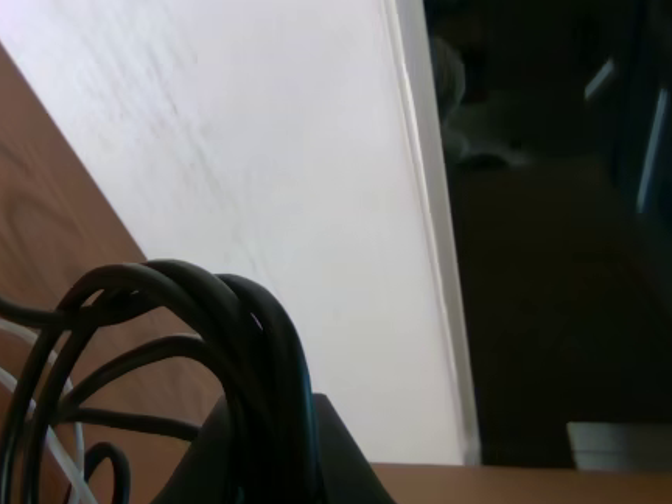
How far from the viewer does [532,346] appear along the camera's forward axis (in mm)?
1298

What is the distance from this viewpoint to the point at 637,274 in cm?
132.5

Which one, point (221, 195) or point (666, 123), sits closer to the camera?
point (221, 195)

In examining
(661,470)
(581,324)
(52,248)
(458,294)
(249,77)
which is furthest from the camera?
(581,324)

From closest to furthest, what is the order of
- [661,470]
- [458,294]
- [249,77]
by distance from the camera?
[249,77] → [458,294] → [661,470]

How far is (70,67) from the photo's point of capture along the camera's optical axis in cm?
45.2

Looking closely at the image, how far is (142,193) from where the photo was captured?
0.56m

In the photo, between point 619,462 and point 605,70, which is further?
point 605,70

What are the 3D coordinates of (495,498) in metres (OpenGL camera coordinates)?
(0.271, -0.425, -0.910)

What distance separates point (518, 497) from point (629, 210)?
2.649 feet

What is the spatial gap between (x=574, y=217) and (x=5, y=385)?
52.38 inches

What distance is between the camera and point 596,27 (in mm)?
1347

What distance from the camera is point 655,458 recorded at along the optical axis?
3.126 feet

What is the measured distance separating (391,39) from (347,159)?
0.12m

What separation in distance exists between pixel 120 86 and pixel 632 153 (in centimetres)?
132.8

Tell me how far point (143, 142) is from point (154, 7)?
14.5 cm

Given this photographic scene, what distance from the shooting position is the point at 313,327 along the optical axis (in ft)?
2.33

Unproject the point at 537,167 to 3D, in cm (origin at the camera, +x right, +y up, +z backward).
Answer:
(52.9, 22.7, -141.0)

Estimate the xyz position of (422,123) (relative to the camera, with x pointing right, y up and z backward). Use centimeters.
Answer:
(7.8, 11.9, -47.9)

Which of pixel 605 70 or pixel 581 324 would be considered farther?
pixel 605 70

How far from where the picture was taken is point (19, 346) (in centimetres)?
43.3

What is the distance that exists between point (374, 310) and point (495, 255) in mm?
808

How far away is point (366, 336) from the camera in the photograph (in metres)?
0.71
